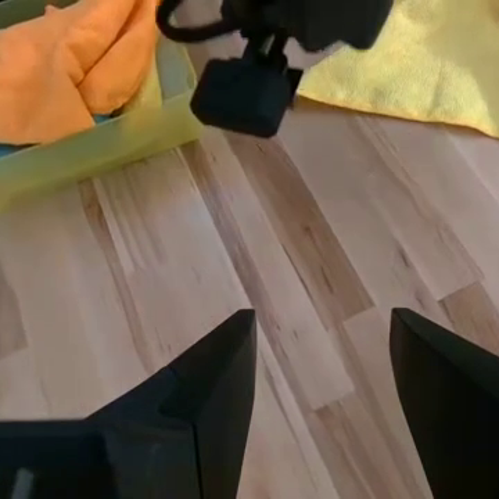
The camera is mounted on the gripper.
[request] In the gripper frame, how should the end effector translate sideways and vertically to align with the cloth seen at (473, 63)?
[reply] Go 0.171m to the right and 0.075m up.
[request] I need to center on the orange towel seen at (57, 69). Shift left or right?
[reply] Left, that's it.
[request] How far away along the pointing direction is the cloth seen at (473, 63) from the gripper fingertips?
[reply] 0.374m forward.
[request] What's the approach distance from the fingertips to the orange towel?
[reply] Approx. 0.277m.
